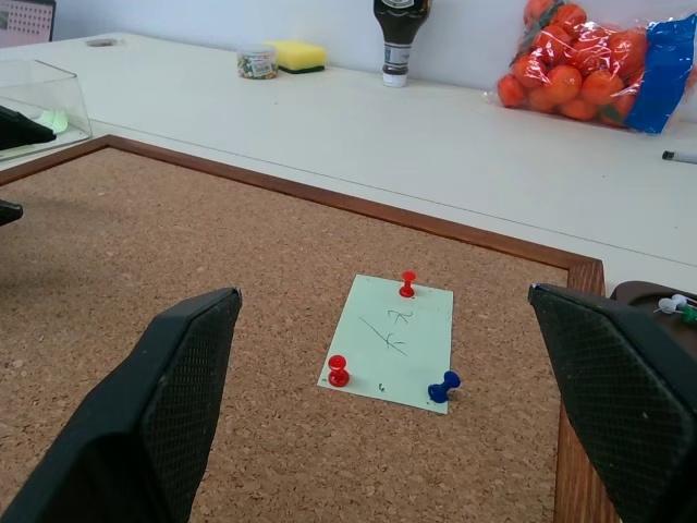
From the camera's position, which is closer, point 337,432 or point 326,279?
point 337,432

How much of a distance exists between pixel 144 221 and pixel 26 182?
0.377 ft

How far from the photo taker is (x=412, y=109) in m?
0.524

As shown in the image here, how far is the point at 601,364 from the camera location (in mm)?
75

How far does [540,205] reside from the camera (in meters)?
0.329

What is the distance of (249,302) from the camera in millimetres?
203

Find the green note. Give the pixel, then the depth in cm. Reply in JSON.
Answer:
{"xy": [389, 341], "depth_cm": 18.7}

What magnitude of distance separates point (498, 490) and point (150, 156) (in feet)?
1.089

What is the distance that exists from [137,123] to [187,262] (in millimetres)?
277

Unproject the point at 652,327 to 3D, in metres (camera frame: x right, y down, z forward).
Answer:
(0.053, 0.011, 0.072)

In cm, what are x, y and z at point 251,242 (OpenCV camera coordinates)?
(-5.2, -1.2, 24.6)

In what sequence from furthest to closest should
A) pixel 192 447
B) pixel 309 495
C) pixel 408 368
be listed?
pixel 408 368, pixel 309 495, pixel 192 447

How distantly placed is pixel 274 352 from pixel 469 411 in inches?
3.16

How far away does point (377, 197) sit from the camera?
12.79 inches

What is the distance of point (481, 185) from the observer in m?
0.351

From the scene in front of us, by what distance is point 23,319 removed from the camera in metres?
0.189

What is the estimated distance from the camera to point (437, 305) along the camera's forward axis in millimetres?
209

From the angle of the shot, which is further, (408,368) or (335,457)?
(408,368)
